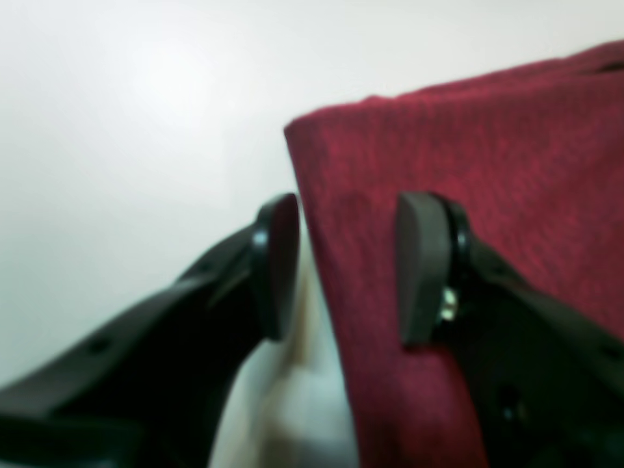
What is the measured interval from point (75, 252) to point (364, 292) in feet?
0.309

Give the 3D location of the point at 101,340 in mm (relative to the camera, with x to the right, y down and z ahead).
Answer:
(-34, 18, 62)

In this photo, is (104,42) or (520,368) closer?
(520,368)

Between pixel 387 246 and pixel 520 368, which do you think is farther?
pixel 387 246

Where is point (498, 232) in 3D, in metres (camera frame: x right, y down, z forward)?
(0.068, -0.001, 0.122)

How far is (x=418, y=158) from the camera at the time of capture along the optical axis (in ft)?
0.401

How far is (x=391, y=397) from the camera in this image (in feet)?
0.374

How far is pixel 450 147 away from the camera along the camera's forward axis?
123 millimetres

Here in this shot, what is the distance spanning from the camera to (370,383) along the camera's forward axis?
0.116m

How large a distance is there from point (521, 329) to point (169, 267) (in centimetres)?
10.7

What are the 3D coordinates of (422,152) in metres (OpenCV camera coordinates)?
(0.040, -0.029, 0.122)

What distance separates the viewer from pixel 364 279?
117 mm

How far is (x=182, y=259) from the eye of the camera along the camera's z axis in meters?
0.125

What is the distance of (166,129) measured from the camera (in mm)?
126

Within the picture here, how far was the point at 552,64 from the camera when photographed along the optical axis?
146mm

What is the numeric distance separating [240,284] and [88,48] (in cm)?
10.1

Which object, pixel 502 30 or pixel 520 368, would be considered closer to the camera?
pixel 520 368

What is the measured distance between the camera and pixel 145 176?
0.408 ft

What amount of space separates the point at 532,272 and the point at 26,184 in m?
0.172

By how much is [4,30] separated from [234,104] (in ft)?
0.240

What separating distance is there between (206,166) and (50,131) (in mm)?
48
